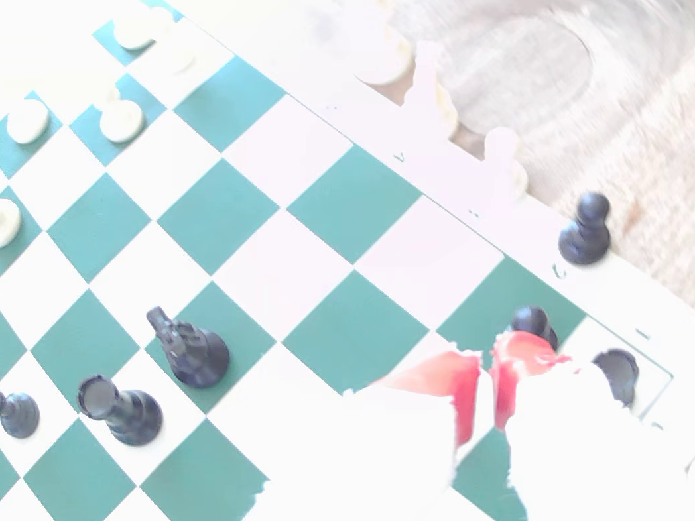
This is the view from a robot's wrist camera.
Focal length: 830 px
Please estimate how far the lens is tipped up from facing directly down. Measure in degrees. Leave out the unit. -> 23
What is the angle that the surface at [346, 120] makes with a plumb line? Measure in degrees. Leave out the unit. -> 89
